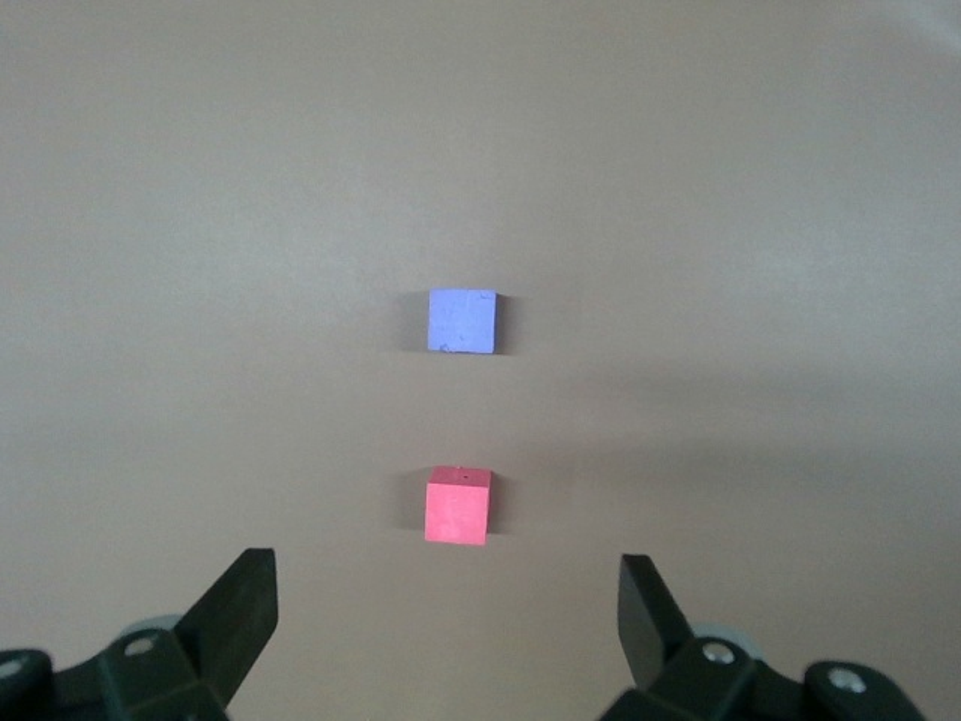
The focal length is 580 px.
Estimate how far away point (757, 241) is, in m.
0.584
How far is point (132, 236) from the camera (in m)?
0.610
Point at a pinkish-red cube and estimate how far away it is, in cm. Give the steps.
Position in the image: (458, 491)
Edge pixels: (454, 543), (460, 468)
Apparent size = sqrt((460 - 454)**2 + (543 - 468)**2) = 75 px
Actual size ~ 7.5 cm
Depth = focal length * actual size / apparent size = 580 * 7.5 / 75 = 58.0 cm
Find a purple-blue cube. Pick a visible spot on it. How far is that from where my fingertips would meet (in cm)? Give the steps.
Where the fingertips would meet: at (448, 587), depth ~ 16.4 cm
Purple-blue cube: at (461, 314), depth ~ 54.7 cm
Ahead = object depth - fingertip depth = 54.7 - 16.4 = 38.3 cm
Right of the fingertips ~ -1.2 cm
Down from the fingertips ~ -11.1 cm
Total distance = sqrt(ahead**2 + right**2 + down**2) = sqrt(38.3**2 + (-1.2)**2 + (-11.1)**2) = 39.9 cm
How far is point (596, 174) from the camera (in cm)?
58.4
